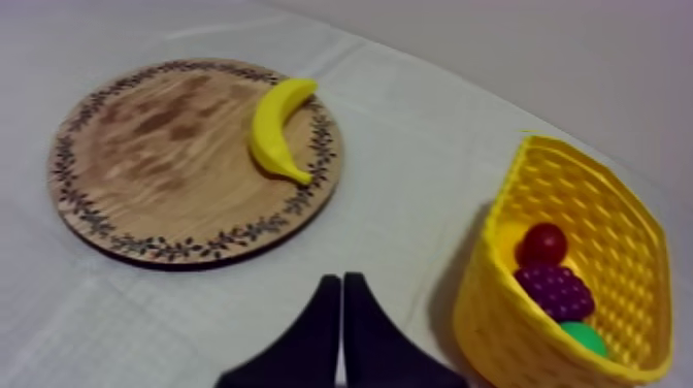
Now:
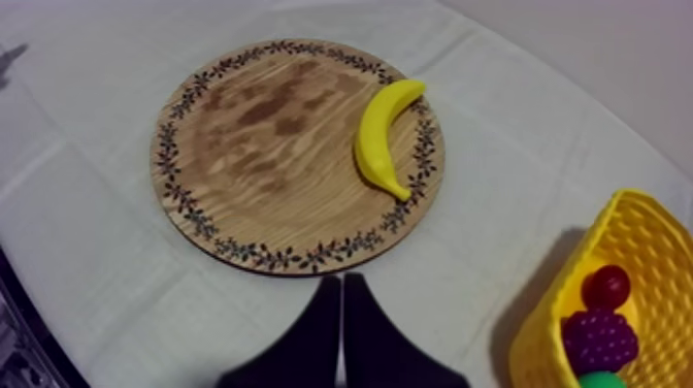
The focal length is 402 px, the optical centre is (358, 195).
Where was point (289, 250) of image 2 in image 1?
[189, 240]
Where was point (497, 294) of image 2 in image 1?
[423, 268]
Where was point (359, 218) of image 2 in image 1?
[260, 205]
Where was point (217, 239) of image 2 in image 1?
[113, 236]
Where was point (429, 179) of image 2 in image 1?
[330, 164]
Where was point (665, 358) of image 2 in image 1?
[626, 301]
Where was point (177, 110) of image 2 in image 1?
[75, 125]
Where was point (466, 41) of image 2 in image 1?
[356, 53]
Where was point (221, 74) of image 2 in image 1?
[117, 92]
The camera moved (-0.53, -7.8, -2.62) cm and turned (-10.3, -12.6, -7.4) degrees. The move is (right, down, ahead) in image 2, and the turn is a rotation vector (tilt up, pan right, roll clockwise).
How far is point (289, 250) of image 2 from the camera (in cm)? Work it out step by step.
Match in image 1: (189, 240)
Lens distortion: too large to triangulate
Estimated depth ~ 33.4 cm
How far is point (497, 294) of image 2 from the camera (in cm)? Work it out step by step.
Match in image 1: (423, 268)
Lens distortion: too large to triangulate
Estimated depth ~ 35.0 cm
